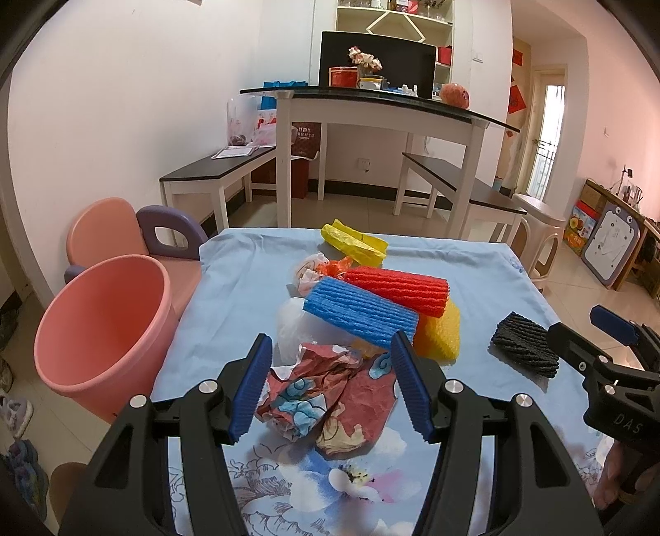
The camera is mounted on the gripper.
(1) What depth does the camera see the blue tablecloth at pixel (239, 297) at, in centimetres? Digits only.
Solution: 28.4
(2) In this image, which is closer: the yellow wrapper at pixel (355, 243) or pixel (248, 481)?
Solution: pixel (248, 481)
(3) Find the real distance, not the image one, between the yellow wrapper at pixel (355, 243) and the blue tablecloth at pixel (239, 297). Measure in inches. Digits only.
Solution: 6.6
